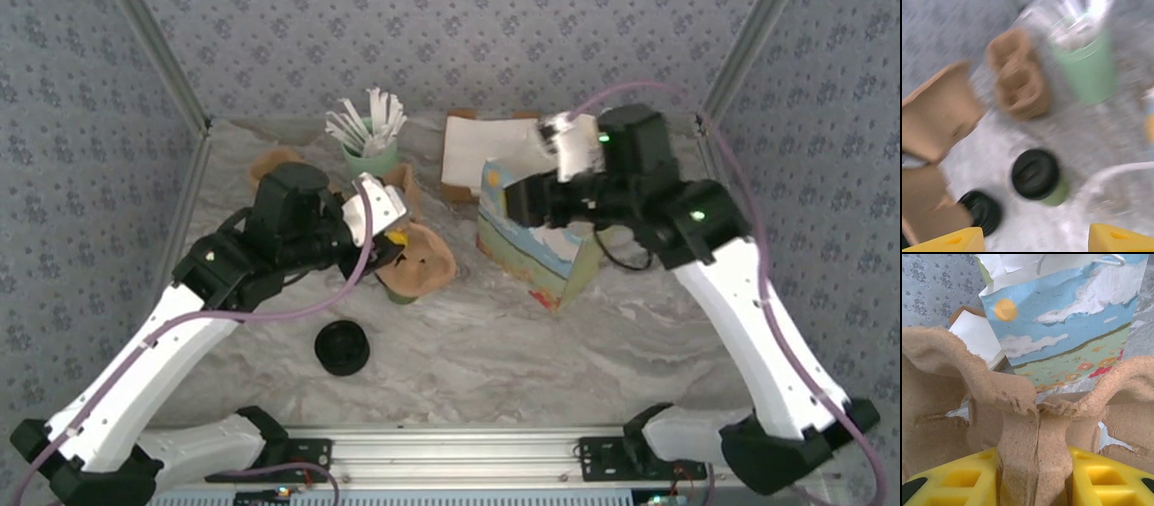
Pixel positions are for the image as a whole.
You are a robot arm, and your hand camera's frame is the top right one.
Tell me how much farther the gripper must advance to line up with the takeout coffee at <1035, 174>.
Still 26.2 centimetres.
